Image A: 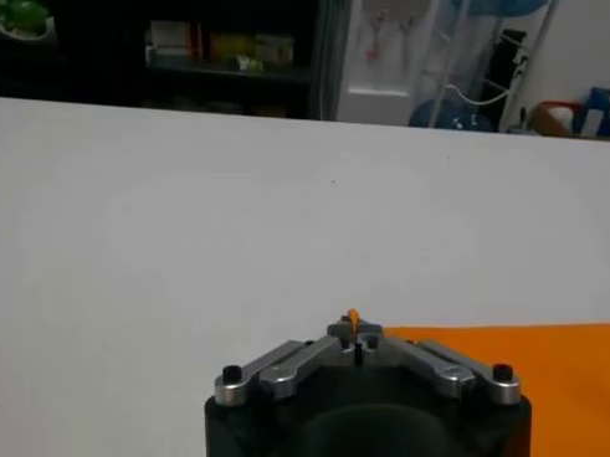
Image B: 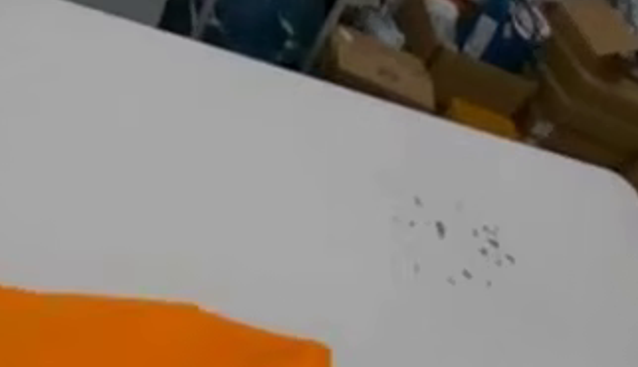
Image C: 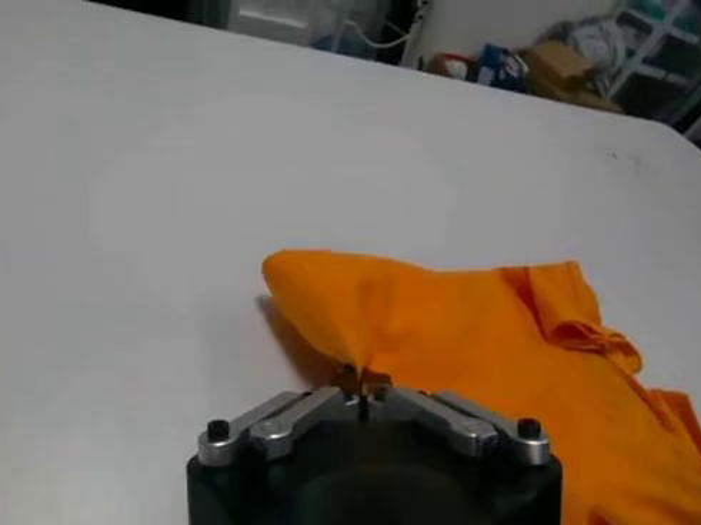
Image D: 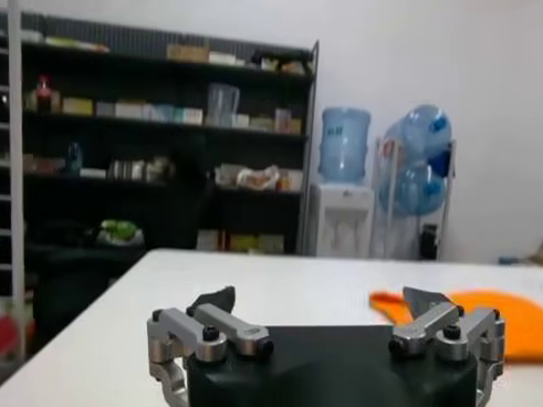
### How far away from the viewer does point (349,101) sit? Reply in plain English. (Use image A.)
Roughly 1.5 m from the viewpoint.

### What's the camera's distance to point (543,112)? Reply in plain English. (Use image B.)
Somewhere near 2.1 m.

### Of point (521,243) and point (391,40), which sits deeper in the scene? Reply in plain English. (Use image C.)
The farther one is point (391,40).

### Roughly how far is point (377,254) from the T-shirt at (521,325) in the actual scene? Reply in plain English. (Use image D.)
Estimated: 1.8 m.

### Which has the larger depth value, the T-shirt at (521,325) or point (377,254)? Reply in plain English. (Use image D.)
I'd go with point (377,254).

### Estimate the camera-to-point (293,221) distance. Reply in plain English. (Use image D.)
It's roughly 2.2 m from the lens.

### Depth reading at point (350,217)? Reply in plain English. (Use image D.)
Point (350,217) sits about 1.9 m away.

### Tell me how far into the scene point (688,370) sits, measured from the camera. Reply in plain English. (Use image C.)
0.4 m or so.

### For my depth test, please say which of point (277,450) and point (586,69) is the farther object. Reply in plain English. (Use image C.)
Point (586,69).

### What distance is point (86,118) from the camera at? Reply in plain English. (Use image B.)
0.4 m, roughly.

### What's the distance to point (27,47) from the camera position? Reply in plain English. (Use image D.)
I'd say 1.9 m.

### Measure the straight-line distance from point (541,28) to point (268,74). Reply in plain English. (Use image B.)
About 1.8 m.

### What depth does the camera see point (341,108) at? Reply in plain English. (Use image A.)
1.5 m, roughly.

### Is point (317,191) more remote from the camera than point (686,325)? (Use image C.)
no

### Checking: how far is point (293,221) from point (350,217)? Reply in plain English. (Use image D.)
Looks like 0.4 m.

